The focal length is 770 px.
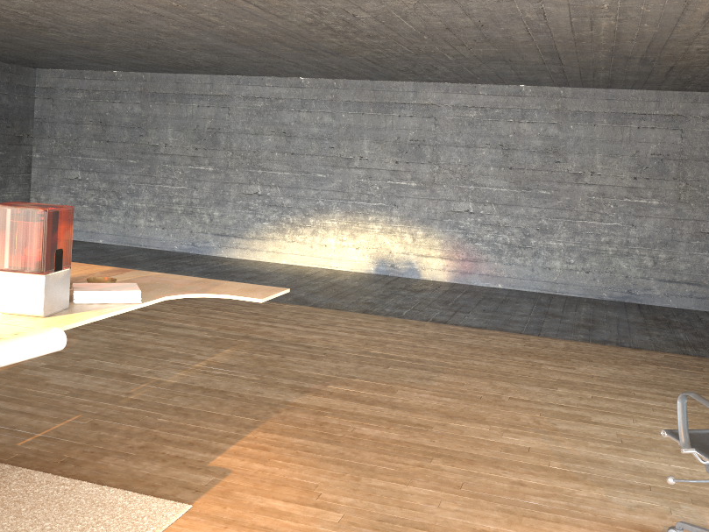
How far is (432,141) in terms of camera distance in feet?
33.0

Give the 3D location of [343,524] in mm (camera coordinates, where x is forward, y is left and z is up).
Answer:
(3267, 46, -1044)

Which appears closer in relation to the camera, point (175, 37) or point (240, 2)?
point (240, 2)

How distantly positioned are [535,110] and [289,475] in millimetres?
7071

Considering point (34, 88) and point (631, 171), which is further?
point (34, 88)

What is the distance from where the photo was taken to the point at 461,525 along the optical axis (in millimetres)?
3328

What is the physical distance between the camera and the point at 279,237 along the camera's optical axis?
10.9 metres

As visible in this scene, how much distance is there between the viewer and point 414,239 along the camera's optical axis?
1027 centimetres

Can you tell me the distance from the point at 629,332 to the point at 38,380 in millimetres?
5530

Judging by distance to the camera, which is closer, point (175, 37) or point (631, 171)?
point (175, 37)

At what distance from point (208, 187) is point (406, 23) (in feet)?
19.8

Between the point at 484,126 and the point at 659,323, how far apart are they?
323 centimetres

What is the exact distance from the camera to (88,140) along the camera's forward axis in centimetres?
1162

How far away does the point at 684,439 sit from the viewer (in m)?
3.01

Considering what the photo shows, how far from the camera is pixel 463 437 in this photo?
4.34m

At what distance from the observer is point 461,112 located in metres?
9.89

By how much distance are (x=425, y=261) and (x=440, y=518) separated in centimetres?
701

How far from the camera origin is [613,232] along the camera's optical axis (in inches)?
375

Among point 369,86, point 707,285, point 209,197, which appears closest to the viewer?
point 707,285

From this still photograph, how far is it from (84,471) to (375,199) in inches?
282

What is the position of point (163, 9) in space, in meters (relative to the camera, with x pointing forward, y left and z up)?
(5.73, 1.46, 1.95)

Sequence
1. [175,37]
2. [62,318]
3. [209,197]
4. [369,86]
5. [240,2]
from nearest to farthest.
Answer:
1. [62,318]
2. [240,2]
3. [175,37]
4. [369,86]
5. [209,197]

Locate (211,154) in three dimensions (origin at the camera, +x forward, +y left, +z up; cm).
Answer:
(1102, 206, 160)
